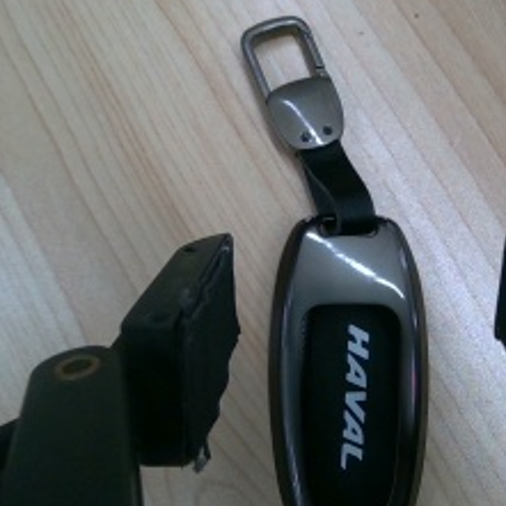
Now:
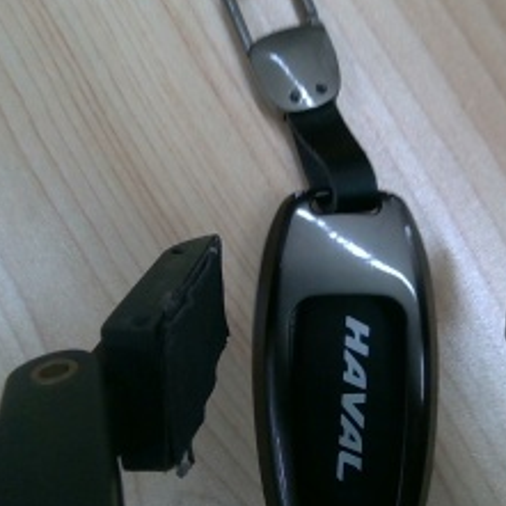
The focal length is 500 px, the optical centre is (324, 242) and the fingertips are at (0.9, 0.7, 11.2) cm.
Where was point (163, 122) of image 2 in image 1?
[194, 158]
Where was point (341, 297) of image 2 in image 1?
[344, 306]
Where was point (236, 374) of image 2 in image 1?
[254, 375]
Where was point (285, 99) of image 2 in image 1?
[297, 139]
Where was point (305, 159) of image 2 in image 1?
[314, 189]
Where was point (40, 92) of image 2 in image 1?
[90, 134]
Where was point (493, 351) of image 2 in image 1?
[479, 357]
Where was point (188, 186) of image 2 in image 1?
[214, 213]
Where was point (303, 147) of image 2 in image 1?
[312, 179]
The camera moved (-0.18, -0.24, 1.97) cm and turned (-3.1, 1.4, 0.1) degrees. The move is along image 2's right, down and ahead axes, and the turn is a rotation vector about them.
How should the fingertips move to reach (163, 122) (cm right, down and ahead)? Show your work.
Same point in image 1: (194, 158)
Lens distortion: small
Without the rotation = (194, 158) rotated by (3.1, -1.4, -0.1) degrees = (179, 129)
Disparity in x = 179 - 163 = 16 px
Pixels from centre = 179 - 324 = -145 px
Depth = (focal length × move right - pixels from centre × move ahead) / disparity = (500 × (-0.18) - (-145) × 1.97) / 16 = (-90 - (-285.65)) / 16 = 195.65 / 16 = 12.2 cm
Right of the camera = (x - centre x) × depth / focal length = (163 - 324) × 12.2 / 500 = -3.9 cm
Down from the camera = (y - centre y) × depth / focal length = (122 - 242) × 12.2 / 500 = -2.9 cm
Offset = (right, down, depth) - fingertips = (-3.9, -2.9, 12.2) - (0.9, 0.7, 11.2) = (-4.8, -3.6, 1.0) cm
Between the fingers? no
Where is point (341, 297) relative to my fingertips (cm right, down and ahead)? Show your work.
Same point in image 1: (344, 306)
Lens distortion: small
Without the rotation = (344, 306) rotated by (3.1, -1.4, -0.1) degrees = (332, 279)
Disparity in y = 279 - 297 = -18 px
Pixels from centre = 279 - 242 = 37 px
Depth = (focal length × move down - pixels from centre × move ahead) / disparity = (500 × (-0.24) - 37 × 1.97) / (-18) = (-120 - 72.89) / (-18) = -192.89 / (-18) = 10.7 cm
Right of the camera = (x - centre x) × depth / focal length = (341 - 324) × 10.7 / 500 = 0.4 cm
Down from the camera = (y - centre y) × depth / focal length = (297 - 242) × 10.7 / 500 = 1.2 cm
Offset = (right, down, depth) - fingertips = (0.4, 1.2, 10.7) - (0.9, 0.7, 11.2) = (-0.5, 0.5, -0.5) cm
Between the fingers? yes
